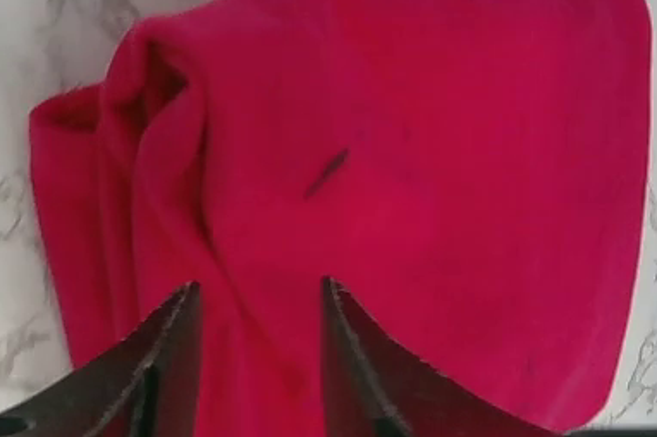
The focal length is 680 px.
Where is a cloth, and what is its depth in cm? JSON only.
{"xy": [413, 124], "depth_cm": 20.3}
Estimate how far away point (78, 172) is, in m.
0.200
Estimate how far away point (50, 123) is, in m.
0.202
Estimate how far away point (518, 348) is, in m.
0.250
